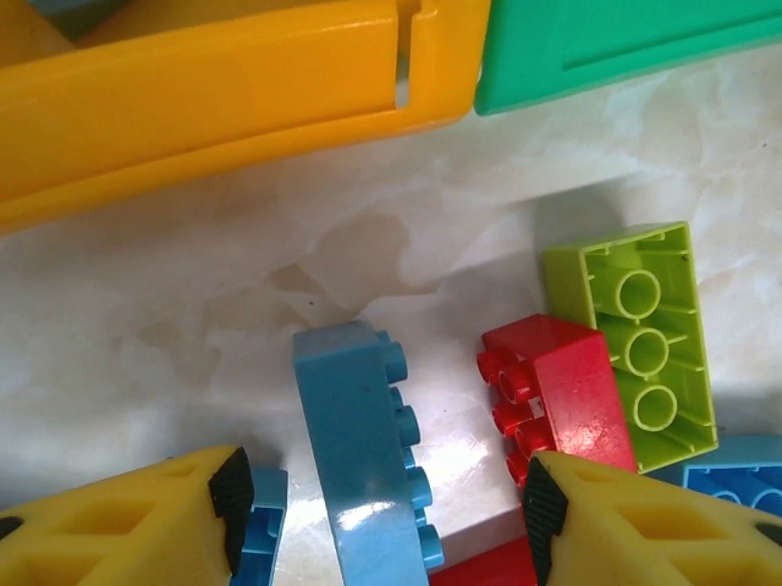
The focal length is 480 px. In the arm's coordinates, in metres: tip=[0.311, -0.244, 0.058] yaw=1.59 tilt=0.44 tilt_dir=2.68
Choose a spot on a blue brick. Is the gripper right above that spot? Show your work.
Blue brick: pixel (361, 464)
Going straight down, the gripper lands at: (374, 447)
Gap right in the image ≈ -0.003 m
Gap up in the image ≈ -0.004 m
Image right, in the arm's axes = (cos(yaw), sin(yaw)) = (cos(1.59), sin(1.59)) = (-0.019, 1.000)
Image up, in the arm's axes = (-sin(yaw), cos(yaw)) = (-1.000, -0.019)
Move = gap right × image right + gap up × image up = -0.003 × (-0.019, 1.000) + (-0.004) × (-1.000, -0.019) = (0.004, -0.003) m
New position = tip + move = (0.311, -0.244) + (0.004, -0.003) = (0.315, -0.247) m
Length of the move = √(0.004² + (-0.003)²) = 0.005 m
Lined up (within 0.02 m)? 0.005 < 0.02, so yes
